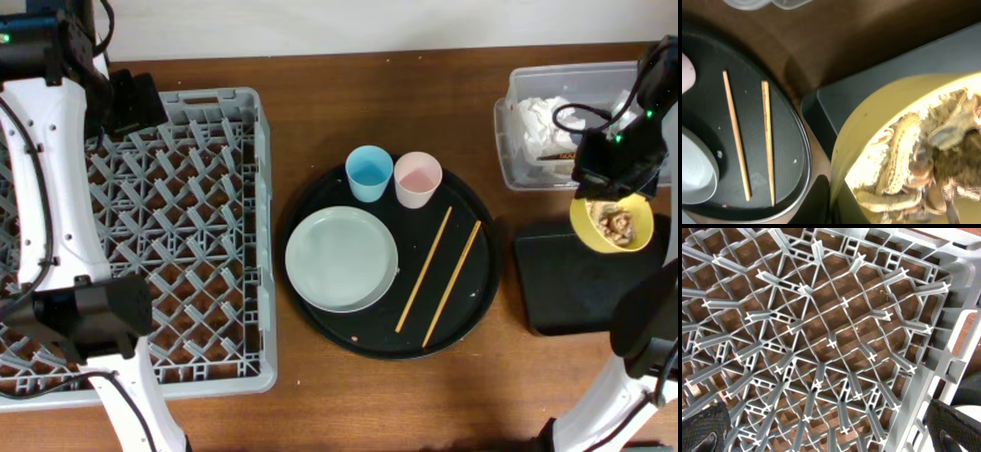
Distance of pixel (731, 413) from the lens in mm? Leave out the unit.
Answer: 315
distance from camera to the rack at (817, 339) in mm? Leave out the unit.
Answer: 333
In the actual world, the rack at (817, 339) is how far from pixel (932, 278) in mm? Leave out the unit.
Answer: 205
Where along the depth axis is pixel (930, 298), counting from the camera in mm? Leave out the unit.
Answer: 327
